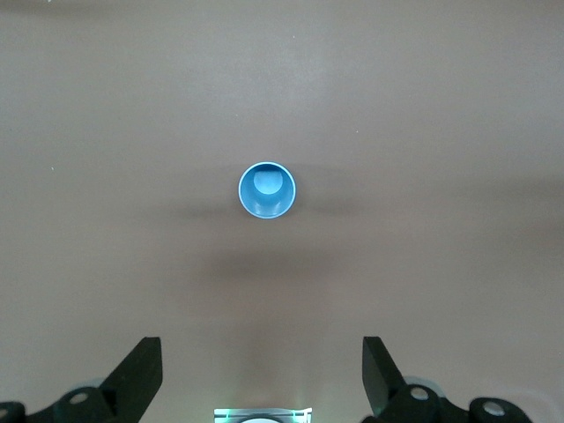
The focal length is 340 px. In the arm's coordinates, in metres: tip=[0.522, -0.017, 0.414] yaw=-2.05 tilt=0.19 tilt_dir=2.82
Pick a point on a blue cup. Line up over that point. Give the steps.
Blue cup: at (267, 185)
Where the gripper would land: (270, 185)
Gap right in the picture ≈ -0.006 m
Gap up in the picture ≈ 0.000 m
Picture right, in the arm's axes = (cos(yaw), sin(yaw)) = (cos(-2.05), sin(-2.05)) = (-0.461, -0.887)
Picture up, in the arm's axes = (-sin(yaw), cos(yaw)) = (0.887, -0.461)
Move = gap right × picture right + gap up × picture up = -0.006 × (-0.461, -0.887) + 0.000 × (0.887, -0.461) = (0.003, 0.005) m
Target = tip + move = (0.522, -0.017) + (0.003, 0.005) = (0.525, -0.012) m
Length of the move = √(0.003² + 0.005²) = 0.006 m
Lined up already (within 0.02 m)? 0.006 < 0.02, so yes
